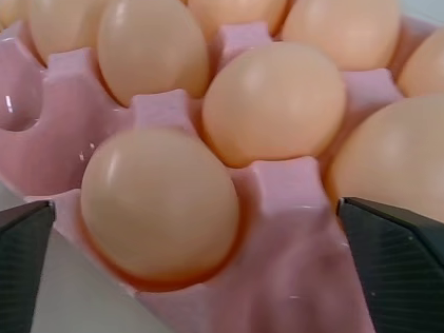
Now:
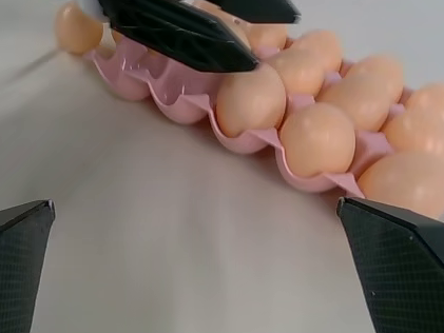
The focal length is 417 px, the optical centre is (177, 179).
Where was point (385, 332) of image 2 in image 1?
on the gripper
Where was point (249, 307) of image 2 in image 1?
out of view
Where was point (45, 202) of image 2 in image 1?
on the gripper
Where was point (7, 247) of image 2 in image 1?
on the gripper
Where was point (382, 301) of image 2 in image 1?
on the gripper
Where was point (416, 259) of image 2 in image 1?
on the gripper
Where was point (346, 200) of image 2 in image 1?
on the gripper
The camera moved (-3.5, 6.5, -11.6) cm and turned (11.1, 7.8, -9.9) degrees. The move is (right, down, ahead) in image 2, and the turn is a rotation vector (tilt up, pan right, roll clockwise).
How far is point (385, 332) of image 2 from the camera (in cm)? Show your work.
Same point in image 1: it moves with the camera, so can't triangulate
Estimated depth: about 8.1 cm
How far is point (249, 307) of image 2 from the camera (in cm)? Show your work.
Same point in image 1: out of view, so can't triangulate
Estimated depth: about 19.5 cm
